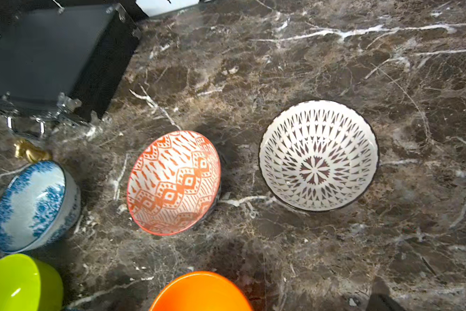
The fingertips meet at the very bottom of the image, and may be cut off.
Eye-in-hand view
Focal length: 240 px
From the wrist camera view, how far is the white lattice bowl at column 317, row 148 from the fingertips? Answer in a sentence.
Distance is 21.9 cm.
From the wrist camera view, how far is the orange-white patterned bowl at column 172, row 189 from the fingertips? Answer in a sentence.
Distance is 24.3 cm.
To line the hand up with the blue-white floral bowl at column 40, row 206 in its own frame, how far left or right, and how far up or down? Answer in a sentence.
Aligning the claw with the blue-white floral bowl at column 40, row 206 in the end effector's frame takes 31.4 cm to the left and 12.3 cm down.
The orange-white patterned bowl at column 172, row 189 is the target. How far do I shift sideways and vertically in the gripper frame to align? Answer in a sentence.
The gripper should go 9.9 cm to the left and 7.9 cm down.
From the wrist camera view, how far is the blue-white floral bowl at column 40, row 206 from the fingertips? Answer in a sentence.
Distance is 41.0 cm.
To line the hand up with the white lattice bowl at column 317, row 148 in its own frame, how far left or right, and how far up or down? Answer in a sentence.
To center the white lattice bowl at column 317, row 148 on the tool axis, the gripper moves 8.2 cm to the right and 2.1 cm down.
